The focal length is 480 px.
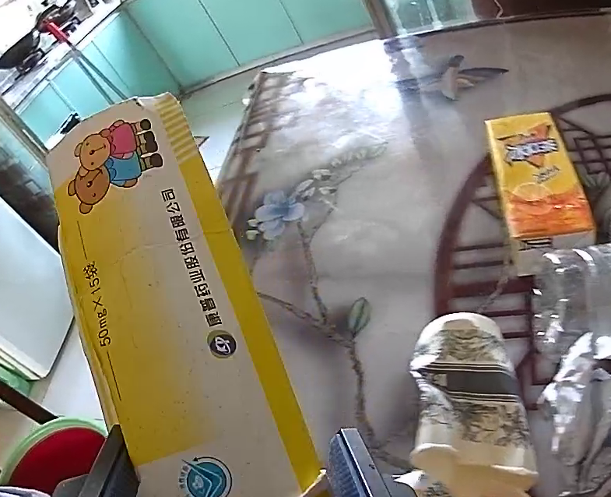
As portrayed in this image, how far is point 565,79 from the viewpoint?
1.384ft

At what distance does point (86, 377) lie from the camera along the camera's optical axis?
59.65 inches

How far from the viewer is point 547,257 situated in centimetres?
24.2

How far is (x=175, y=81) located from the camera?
9.051 feet

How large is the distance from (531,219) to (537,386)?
10.2 centimetres

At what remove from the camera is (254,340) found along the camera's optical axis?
115 millimetres

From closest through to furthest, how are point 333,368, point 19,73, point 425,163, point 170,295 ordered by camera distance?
point 170,295 → point 333,368 → point 425,163 → point 19,73

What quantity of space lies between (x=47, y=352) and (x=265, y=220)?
154.8cm

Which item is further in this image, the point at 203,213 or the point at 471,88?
the point at 471,88

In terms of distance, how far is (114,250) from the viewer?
11.6cm

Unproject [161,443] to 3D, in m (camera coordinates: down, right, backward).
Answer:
(0.044, -0.032, -0.098)

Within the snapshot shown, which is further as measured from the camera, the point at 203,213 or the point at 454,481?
the point at 454,481

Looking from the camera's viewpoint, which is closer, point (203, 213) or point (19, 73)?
point (203, 213)

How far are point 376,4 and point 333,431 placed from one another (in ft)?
3.388

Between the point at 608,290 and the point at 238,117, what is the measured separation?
228.1 cm

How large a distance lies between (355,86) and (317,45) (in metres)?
2.205

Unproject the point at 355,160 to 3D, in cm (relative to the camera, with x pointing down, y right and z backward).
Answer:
(-8.3, 4.8, -45.2)

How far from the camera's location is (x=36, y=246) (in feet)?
5.429

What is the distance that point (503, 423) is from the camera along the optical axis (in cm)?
21.4

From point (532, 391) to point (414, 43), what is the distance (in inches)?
18.67

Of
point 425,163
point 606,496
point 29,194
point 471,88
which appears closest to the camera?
point 606,496

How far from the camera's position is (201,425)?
102 millimetres

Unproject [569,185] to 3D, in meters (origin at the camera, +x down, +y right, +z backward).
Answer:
(-0.048, 0.179, -0.289)
